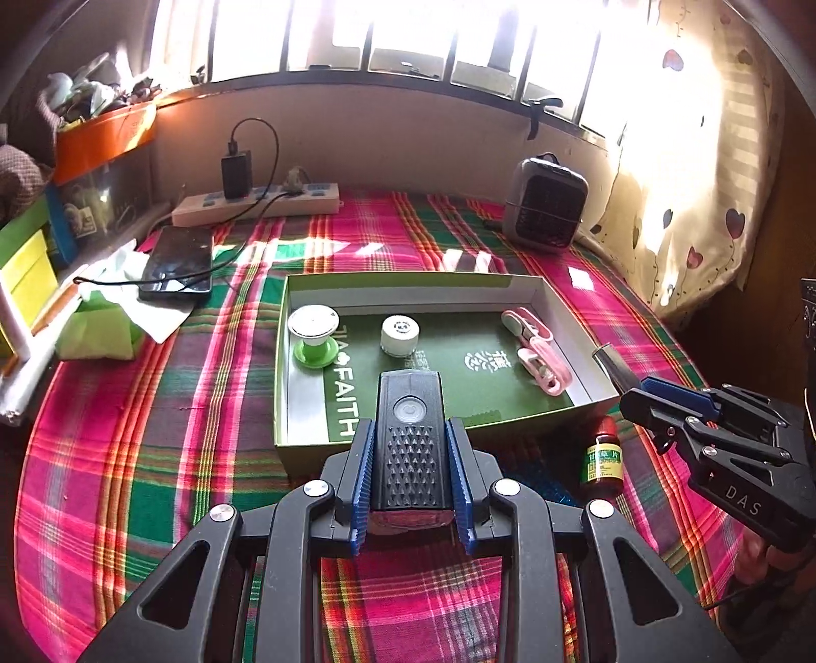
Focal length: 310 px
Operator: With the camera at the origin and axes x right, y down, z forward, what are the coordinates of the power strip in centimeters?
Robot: (-16.8, -19.7, 38.2)
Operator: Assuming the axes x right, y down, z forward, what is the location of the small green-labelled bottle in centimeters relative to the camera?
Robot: (12.7, 7.1, 16.5)
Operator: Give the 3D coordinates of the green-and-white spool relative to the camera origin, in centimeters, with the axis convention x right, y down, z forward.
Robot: (-5.9, -0.6, 19.3)
